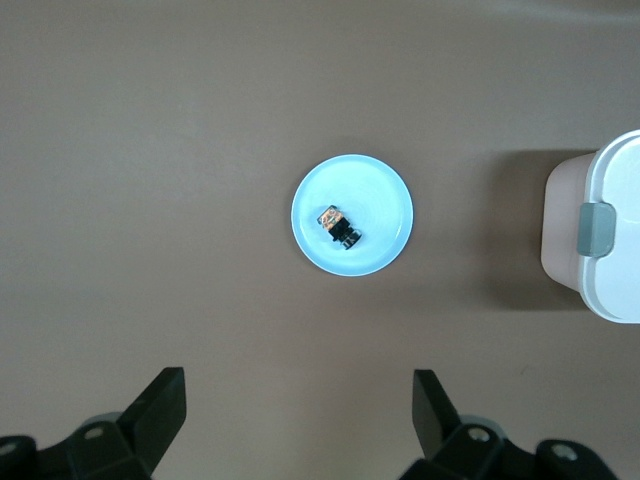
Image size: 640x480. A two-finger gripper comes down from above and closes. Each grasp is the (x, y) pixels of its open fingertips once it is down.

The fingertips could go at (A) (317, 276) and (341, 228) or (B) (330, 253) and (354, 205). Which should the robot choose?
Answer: B

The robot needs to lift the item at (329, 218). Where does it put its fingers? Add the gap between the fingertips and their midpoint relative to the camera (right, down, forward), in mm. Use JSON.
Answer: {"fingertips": [[325, 238], [351, 215]], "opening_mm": 54, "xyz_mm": [24, -27, 606]}

